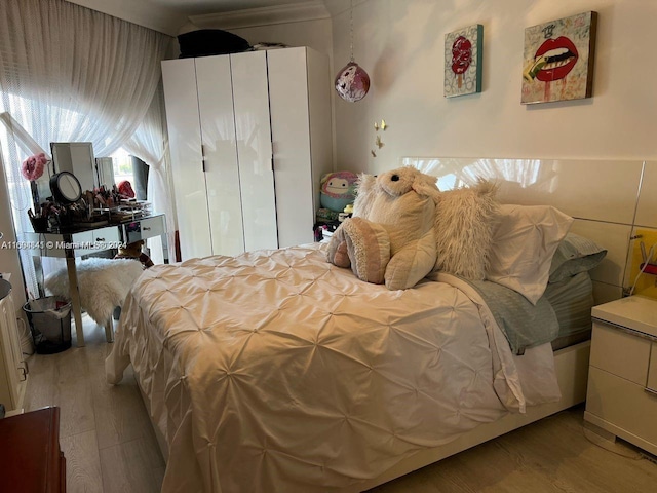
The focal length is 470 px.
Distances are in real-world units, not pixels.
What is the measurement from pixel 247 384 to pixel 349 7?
3.32 metres

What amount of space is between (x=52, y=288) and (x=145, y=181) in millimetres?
1500

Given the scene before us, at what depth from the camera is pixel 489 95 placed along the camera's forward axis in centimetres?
271

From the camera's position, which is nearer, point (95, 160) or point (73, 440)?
point (73, 440)

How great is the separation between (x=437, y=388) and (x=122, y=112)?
11.2ft

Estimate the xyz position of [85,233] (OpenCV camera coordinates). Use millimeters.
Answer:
(-1641, -87, 3148)

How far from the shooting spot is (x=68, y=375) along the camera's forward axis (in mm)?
2770

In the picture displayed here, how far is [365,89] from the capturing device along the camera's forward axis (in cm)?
356

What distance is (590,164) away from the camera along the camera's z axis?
2.21 metres

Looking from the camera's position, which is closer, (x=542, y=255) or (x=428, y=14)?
(x=542, y=255)

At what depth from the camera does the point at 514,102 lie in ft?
8.42

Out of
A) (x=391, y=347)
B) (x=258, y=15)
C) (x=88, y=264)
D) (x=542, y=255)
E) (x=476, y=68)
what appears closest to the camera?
(x=391, y=347)

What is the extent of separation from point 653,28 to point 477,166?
105 cm

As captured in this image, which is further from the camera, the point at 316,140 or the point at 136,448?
the point at 316,140

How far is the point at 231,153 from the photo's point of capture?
4004 millimetres

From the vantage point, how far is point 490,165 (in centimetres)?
271

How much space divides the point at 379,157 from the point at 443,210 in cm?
163

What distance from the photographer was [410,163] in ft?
10.8

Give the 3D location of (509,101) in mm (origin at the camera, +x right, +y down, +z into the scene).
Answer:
(1008, -808, 2592)

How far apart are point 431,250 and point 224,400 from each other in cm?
112

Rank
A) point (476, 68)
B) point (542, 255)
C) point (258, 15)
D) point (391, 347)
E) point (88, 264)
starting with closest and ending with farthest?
point (391, 347) < point (542, 255) < point (476, 68) < point (88, 264) < point (258, 15)

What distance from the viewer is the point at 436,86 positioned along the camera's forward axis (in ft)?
10.0

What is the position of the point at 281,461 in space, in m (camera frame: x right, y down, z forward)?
(-0.15, 0.67, 1.46)
